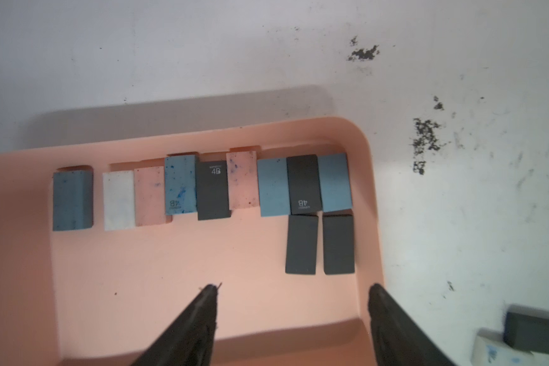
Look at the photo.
Input: When the wrist drifts left in the image from above the dark eraser at <302, 232>, is it going away from or toward the blue-stained grey eraser at <73, 183>?
Output: Toward
Input: To move the view from the black eraser at <302, 165> over to the blue-stained grey eraser at <73, 183>, should the frame pan left or right?
Output: Left
